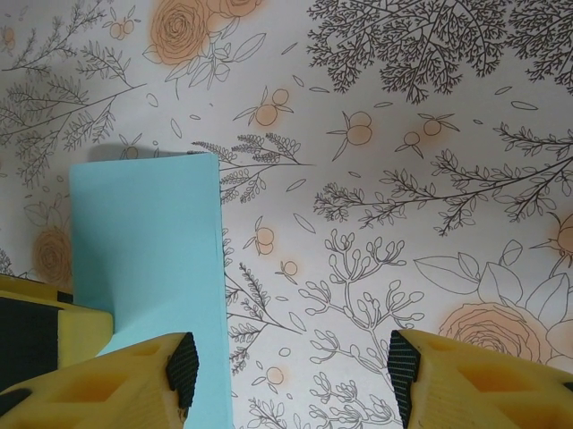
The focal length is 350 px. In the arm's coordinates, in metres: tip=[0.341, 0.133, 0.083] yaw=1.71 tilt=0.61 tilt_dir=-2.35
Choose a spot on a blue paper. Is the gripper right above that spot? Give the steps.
Blue paper: at (148, 230)
Spot straight below the gripper: (352, 296)
Offset right in the picture ≈ -0.111 m
Offset up in the picture ≈ 0.032 m
Picture right, in the arm's axes = (cos(yaw), sin(yaw)) = (cos(1.71), sin(1.71)) = (-0.139, 0.990)
Picture up, in the arm's axes = (-sin(yaw), cos(yaw)) = (-0.990, -0.139)
Move = offset right * picture right + offset up * picture up = -0.111 * (-0.139, 0.990) + 0.032 * (-0.990, -0.139) = (-0.016, -0.114) m
New position = tip + move = (0.341, 0.133) + (-0.016, -0.114) = (0.325, 0.019) m
Distance to move = sqrt((-0.016)^2 + (-0.114)^2) = 0.115 m
Lined up (within 0.02 m)? 0.115 >= 0.02, so no
